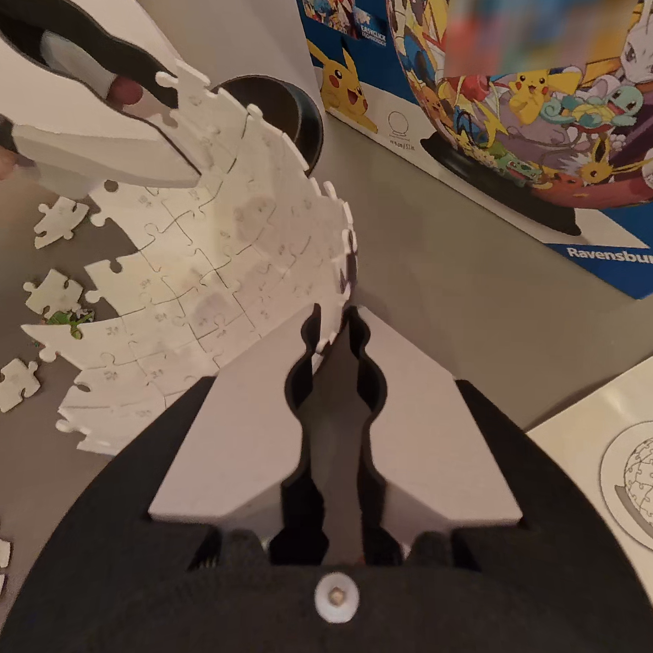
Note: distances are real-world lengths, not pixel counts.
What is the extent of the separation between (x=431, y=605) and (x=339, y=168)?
207 mm

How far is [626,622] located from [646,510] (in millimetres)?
128

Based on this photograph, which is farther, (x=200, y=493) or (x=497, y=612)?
(x=200, y=493)

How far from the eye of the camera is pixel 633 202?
0.126 meters

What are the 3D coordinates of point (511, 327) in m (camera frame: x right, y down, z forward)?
(0.086, 0.001, 0.170)

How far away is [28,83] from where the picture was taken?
119 mm

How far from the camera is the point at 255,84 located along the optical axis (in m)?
0.224

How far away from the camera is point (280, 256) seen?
0.554 ft

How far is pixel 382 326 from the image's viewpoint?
0.383 ft

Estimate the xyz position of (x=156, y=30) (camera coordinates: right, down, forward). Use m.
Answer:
(-0.062, -0.108, 0.143)

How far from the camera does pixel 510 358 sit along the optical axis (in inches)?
6.53

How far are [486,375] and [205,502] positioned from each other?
0.139 metres

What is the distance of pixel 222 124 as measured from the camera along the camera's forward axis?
0.488 ft

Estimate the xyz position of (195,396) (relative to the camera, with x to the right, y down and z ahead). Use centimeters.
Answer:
(-3.1, 1.7, 8.8)

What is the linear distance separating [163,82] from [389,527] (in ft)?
0.547

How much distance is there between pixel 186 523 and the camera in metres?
0.062

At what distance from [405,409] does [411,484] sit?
20 mm

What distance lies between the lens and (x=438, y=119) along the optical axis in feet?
0.532

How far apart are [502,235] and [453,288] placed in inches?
1.41
